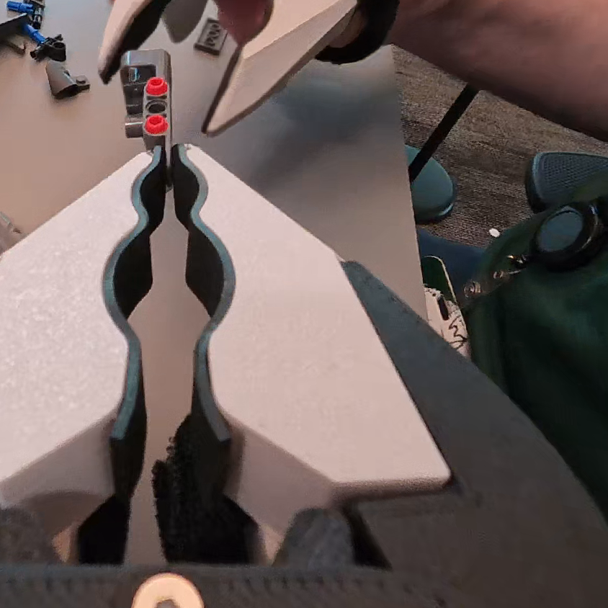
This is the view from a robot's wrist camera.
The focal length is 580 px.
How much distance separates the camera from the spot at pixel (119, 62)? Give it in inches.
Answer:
Depth: 6.7 in.
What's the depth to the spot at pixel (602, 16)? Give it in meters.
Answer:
Looks like 0.338 m.
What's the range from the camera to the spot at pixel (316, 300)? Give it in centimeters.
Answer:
Around 9.1 cm.
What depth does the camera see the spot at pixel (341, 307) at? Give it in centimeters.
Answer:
The camera is 9.1 cm from the spot at pixel (341, 307).
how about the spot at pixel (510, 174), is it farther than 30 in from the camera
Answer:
yes
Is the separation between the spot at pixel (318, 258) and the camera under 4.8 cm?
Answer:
no
